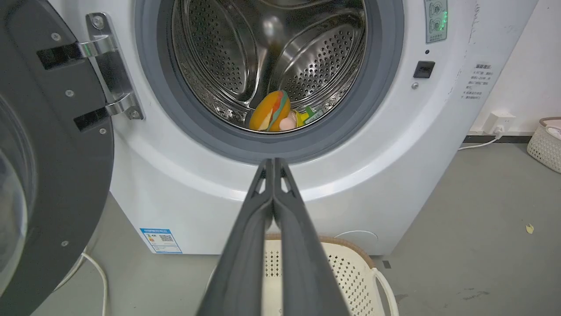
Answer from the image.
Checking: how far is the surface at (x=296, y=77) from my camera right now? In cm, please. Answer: 67.2 centimetres
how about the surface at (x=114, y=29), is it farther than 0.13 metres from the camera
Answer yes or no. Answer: yes
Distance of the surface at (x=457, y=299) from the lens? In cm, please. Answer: 48.3 centimetres
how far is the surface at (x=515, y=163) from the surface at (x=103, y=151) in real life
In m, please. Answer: 1.364 metres
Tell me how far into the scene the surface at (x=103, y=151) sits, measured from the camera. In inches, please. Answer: 11.0 inches
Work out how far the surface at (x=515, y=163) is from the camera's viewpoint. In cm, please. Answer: 85.2 centimetres
